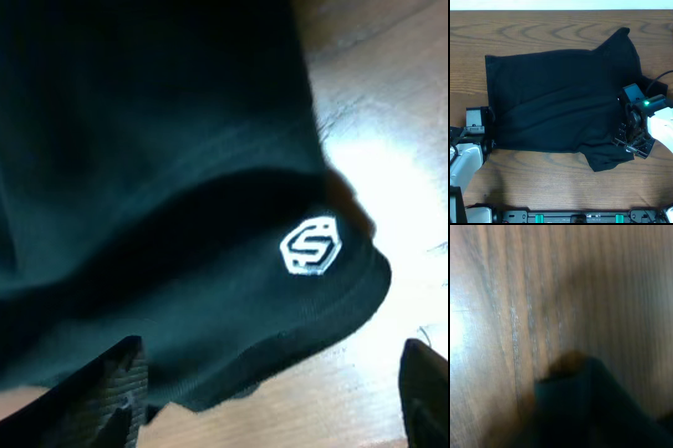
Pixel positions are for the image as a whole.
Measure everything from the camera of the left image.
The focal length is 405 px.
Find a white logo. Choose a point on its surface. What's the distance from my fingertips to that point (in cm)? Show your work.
Where the fingertips would meet: at (272, 370), depth ~ 9.5 cm
White logo: at (311, 244), depth ~ 13.3 cm
Forward = object depth - fingertip depth = 13.3 - 9.5 = 3.8 cm
Right of the fingertips ~ 1.3 cm
Down from the fingertips ~ -2.8 cm
Distance = sqrt(forward**2 + right**2 + down**2) = sqrt(3.8**2 + 1.3**2 + (-2.8)**2) = 4.9 cm
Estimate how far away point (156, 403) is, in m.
0.18
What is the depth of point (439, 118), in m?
0.12
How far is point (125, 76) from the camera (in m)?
0.11
